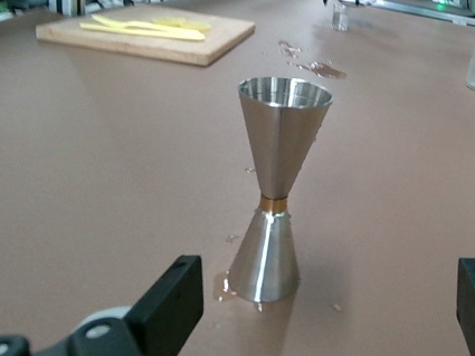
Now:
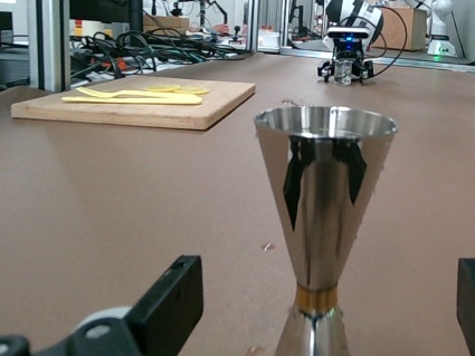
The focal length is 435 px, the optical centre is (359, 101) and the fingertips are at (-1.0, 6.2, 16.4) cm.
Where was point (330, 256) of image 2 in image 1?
[282, 178]
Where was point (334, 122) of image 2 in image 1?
[295, 87]
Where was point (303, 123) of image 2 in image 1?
[272, 89]
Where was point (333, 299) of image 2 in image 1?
[284, 205]
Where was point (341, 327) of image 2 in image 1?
[288, 223]
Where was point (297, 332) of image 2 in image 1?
[259, 224]
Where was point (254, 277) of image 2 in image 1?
[237, 190]
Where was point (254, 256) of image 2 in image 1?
[238, 175]
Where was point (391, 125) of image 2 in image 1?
[329, 97]
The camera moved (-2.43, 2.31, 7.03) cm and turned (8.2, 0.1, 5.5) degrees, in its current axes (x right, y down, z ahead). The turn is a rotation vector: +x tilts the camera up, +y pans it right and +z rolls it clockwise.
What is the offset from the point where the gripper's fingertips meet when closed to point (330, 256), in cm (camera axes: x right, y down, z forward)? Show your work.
In image 1: (282, 178)
Lens distortion: small
With the camera's turn undone = (282, 178) rotated by (-8.2, -0.1, -5.5) degrees = (289, 252)
Disparity in x = 289 - 330 = -41 px
Pixels from centre = 289 - 359 = -70 px
Depth = (focal length · move right - pixels from centre · move ahead) / disparity = (435 · (-2.43) - (-70) · 7.03) / (-41) = (-1057.05 - (-492.1)) / (-41) = -564.95 / (-41) = 13.8 cm
Right of the camera = (x - centre x) · depth / focal length = (330 - 359) · 13.8 / 435 = -0.9 cm
Down from the camera = (y - centre y) · depth / focal length = (256 - 101) · 13.8 / 435 = 4.9 cm
From the fingertips = (right, down, depth) - fingertips = (-0.9, 4.9, 13.8) - (-1.0, 6.2, 16.4) = (0.1, -1.3, -2.6) cm
Between the fingers? maybe
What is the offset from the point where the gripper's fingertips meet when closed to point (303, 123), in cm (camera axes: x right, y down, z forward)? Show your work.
In image 1: (272, 89)
Lens distortion: small
With the camera's turn undone = (272, 89) rotated by (-8.2, -0.1, -5.5) degrees = (273, 160)
Disparity in y = 160 - 123 = 37 px
Pixels from centre = 160 - 101 = 59 px
Depth = (focal length · move down - pixels from centre · move ahead) / disparity = (435 · 2.31 - 59 · 7.03) / 37 = (1004.85 - 414.77) / 37 = 590.08 / 37 = 15.9 cm
Right of the camera = (x - centre x) · depth / focal length = (303 - 359) · 15.9 / 435 = -2.0 cm
Down from the camera = (y - centre y) · depth / focal length = (123 - 101) · 15.9 / 435 = 0.8 cm
From the fingertips = (right, down, depth) - fingertips = (-2.0, 0.8, 15.9) - (-1.0, 6.2, 16.4) = (-1.0, -5.4, -0.5) cm
Between the fingers? no
